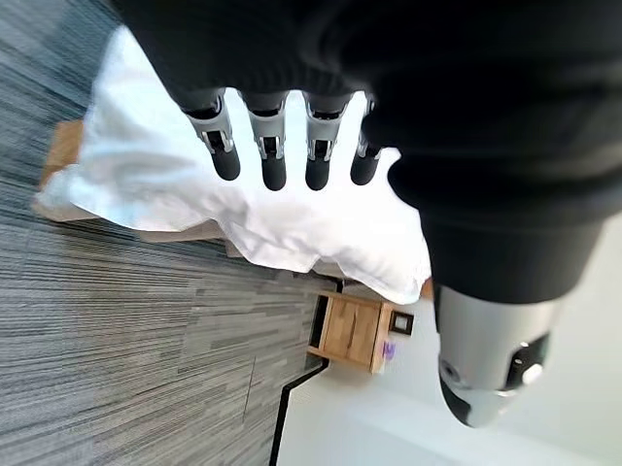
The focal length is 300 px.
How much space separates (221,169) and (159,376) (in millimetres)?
887

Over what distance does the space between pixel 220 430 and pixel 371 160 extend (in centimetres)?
126.5

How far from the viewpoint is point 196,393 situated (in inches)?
39.59

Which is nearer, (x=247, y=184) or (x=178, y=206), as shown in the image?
(x=247, y=184)

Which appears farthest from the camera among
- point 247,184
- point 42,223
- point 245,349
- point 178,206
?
point 245,349

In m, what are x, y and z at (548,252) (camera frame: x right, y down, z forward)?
(0.053, 0.001, 0.070)

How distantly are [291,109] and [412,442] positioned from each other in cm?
152.2

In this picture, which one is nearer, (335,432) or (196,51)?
(196,51)

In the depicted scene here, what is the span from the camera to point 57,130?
0.56 m

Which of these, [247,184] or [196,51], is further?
[247,184]

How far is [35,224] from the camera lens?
572 millimetres

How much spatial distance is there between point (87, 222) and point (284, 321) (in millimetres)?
924

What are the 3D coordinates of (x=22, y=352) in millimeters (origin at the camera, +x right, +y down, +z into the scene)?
(-571, 199, 587)

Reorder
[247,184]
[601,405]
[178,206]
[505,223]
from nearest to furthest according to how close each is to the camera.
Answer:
1. [505,223]
2. [247,184]
3. [178,206]
4. [601,405]

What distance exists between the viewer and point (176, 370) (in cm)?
91.7

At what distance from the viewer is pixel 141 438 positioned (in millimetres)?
850

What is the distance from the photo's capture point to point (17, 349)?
0.58 metres

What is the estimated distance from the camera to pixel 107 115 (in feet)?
1.17

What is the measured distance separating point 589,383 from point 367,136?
6.590ft

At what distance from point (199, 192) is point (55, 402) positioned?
65.4 cm

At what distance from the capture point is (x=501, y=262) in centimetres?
7.5

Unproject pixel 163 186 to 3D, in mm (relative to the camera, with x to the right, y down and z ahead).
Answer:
(-179, -74, 356)

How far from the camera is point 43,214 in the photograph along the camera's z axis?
528 mm
